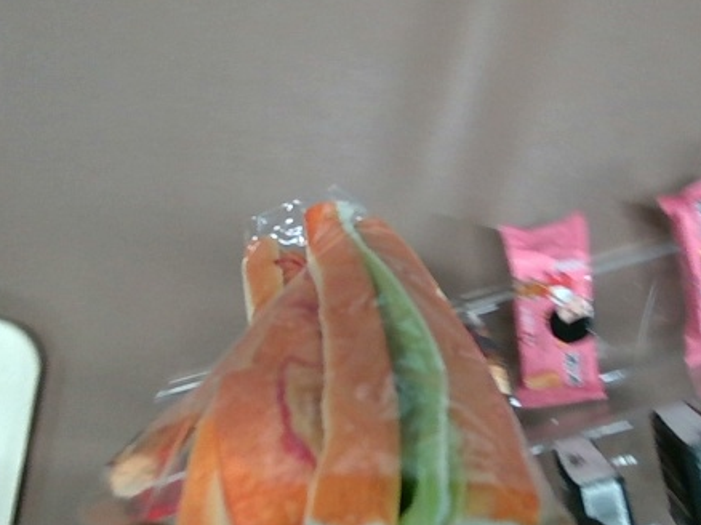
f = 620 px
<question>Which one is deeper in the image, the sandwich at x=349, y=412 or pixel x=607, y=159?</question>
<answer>Pixel x=607, y=159.</answer>
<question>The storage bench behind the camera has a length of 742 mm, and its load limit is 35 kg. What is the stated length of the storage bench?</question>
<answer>The stated length of the storage bench is 742 mm.</answer>
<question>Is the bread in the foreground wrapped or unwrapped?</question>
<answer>The bread is wrapped in clear plastic.</answer>
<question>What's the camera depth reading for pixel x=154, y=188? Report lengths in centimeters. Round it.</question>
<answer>47 centimeters.</answer>
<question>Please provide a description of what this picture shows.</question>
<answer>The picture shows bread with fillings in clear plastic wrapping in the foreground, with pink packets and small dark and light items to the right against a greyish-brown surface.</answer>
